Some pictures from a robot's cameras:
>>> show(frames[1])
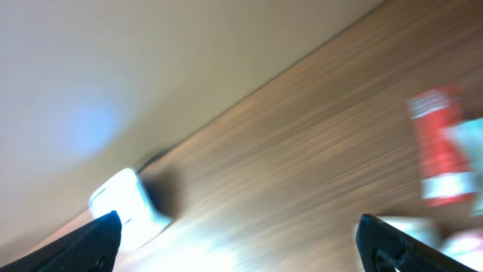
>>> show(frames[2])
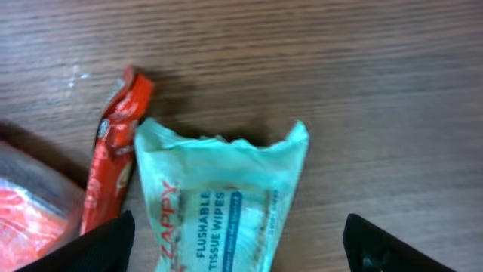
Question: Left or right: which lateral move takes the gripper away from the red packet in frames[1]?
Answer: Left.

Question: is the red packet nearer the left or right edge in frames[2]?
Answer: Left.

